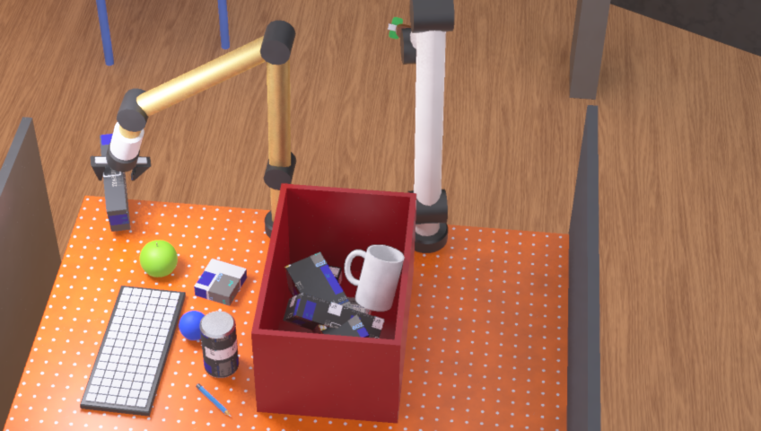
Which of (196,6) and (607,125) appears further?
(196,6)

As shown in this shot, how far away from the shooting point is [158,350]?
278.7cm

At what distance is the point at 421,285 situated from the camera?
293.7cm

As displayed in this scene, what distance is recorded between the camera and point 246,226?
10.000ft

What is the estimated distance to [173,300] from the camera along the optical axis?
2878mm

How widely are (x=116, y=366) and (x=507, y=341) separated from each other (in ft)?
2.442

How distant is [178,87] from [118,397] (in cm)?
58.1

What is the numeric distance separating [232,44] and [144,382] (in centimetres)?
229.9

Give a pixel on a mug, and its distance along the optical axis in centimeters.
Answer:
(376,277), 266.5 centimeters

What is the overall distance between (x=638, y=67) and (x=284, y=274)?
2254 mm

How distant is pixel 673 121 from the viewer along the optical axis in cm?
461.7

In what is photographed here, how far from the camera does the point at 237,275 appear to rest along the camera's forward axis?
2.913 metres

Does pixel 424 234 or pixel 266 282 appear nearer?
pixel 266 282

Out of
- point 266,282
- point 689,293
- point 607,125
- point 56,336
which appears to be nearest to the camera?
point 266,282

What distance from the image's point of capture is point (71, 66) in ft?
15.643

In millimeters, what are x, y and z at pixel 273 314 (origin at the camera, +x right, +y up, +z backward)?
(-200, -185, -2752)

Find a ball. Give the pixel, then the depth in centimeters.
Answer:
(191, 325), 278.9 centimeters

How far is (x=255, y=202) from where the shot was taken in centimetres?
433.3

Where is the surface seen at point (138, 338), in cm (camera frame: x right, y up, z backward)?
(-46.1, -23.3, -280.8)
